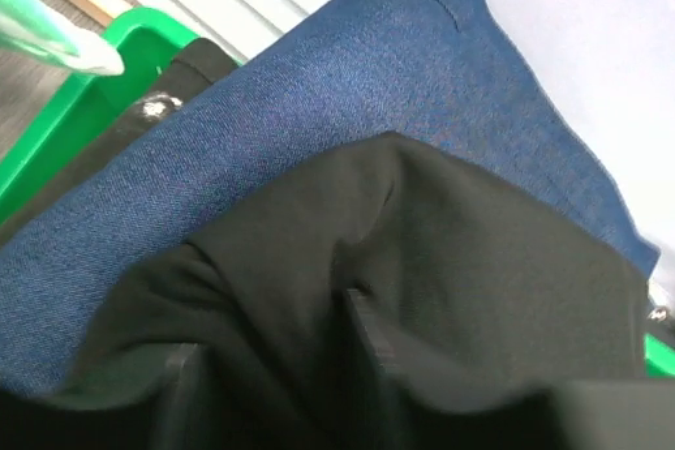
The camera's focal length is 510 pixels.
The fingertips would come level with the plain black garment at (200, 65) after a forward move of 116 millimetres.
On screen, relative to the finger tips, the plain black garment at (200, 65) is higher.
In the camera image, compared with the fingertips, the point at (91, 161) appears higher.
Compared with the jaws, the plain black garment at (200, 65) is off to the left.
